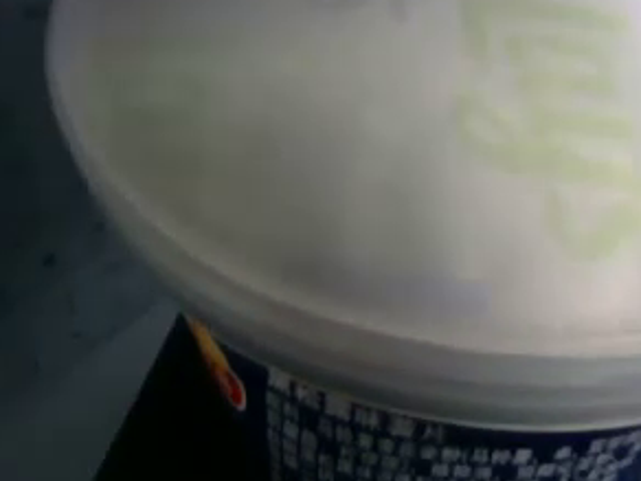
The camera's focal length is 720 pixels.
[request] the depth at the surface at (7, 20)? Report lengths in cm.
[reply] 24.5 cm
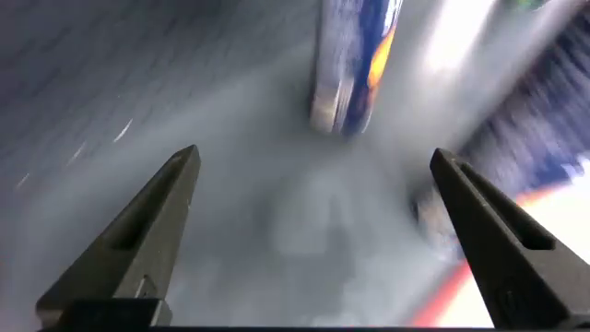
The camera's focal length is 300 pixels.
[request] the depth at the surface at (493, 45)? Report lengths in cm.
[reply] 38.5 cm
